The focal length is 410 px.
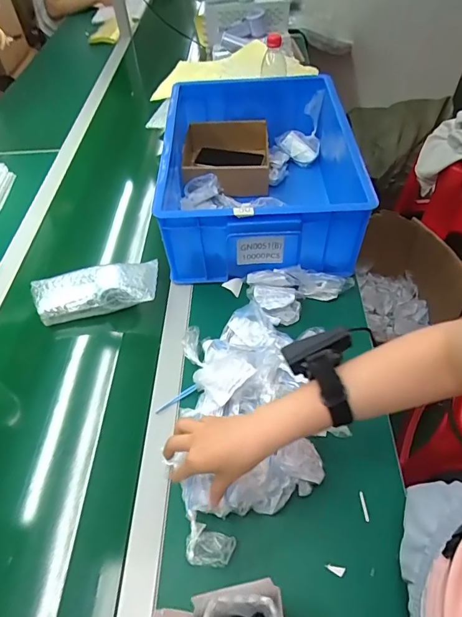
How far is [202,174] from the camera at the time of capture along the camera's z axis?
84.2 centimetres

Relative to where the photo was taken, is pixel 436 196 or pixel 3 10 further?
pixel 3 10

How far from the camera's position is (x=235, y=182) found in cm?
86.6

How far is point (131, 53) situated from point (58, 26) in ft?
1.62

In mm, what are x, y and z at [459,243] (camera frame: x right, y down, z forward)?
(973, -277, 1750)

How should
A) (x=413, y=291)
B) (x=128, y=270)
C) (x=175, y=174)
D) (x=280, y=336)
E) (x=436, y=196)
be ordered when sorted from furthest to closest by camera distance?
(x=413, y=291) > (x=436, y=196) > (x=175, y=174) > (x=128, y=270) > (x=280, y=336)

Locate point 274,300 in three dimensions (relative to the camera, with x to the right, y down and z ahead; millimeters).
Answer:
(71, -14, 676)

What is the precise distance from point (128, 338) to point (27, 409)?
52.5 centimetres

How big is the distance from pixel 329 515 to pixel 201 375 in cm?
23.9

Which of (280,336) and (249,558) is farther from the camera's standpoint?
(280,336)

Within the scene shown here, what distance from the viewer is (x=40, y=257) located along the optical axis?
4.723 feet

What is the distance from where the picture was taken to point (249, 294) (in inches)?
27.72

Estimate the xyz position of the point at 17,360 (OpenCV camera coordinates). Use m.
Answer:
(-0.558, 0.136, 1.074)

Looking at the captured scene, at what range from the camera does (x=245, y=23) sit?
4.113 ft

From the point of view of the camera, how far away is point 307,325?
2.313ft

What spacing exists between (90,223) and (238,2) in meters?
0.86

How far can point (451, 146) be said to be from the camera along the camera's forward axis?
4.153 ft

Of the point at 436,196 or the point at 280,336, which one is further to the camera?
the point at 436,196

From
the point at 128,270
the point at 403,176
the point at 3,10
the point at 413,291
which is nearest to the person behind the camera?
the point at 128,270

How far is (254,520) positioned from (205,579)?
0.08 meters

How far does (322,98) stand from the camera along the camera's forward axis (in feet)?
2.90

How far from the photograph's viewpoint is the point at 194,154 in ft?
3.31

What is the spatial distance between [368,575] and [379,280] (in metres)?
1.20
